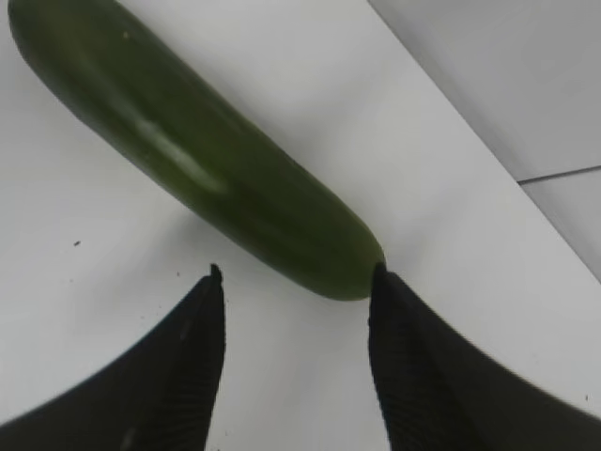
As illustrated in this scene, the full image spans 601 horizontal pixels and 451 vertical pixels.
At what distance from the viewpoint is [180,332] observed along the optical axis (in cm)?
8.8

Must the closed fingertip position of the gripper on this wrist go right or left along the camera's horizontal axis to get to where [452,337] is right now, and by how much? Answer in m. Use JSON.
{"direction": "right", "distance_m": 0.029}

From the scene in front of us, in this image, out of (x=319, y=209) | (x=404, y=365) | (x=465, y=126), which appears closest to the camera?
(x=404, y=365)

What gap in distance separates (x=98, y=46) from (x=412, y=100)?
165 mm

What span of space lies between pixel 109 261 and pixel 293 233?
7.9 cm

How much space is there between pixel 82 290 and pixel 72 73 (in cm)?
8.5

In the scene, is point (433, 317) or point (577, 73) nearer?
point (433, 317)

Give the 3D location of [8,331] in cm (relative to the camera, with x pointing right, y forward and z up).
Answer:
(-11.3, 17.8, -4.7)

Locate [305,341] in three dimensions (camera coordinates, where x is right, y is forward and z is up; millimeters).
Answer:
(1, 220, -64)

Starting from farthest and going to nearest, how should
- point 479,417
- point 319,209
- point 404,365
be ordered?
point 319,209, point 404,365, point 479,417

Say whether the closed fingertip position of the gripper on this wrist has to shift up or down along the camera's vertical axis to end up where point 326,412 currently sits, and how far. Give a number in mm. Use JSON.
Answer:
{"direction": "down", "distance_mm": 71}

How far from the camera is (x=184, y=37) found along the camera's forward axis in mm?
216

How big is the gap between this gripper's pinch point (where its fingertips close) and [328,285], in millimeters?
77

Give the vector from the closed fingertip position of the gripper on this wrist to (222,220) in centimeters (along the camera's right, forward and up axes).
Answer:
(-3.0, 5.8, 2.1)

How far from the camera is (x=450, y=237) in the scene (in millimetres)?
258

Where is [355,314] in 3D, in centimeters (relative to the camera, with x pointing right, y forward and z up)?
(2.7, 23.1, -5.3)

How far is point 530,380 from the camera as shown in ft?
0.876

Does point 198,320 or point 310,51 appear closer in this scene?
point 198,320

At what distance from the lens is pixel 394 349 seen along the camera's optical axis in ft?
0.325

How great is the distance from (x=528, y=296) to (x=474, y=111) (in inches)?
4.46

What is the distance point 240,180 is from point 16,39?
0.094 m

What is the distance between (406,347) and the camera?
0.091 m

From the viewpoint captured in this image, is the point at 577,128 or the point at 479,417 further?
the point at 577,128

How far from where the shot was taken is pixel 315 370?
220 millimetres

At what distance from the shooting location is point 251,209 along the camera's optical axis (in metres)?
0.176

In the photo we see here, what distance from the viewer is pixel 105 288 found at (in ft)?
0.630

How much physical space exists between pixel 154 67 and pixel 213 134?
3.1cm
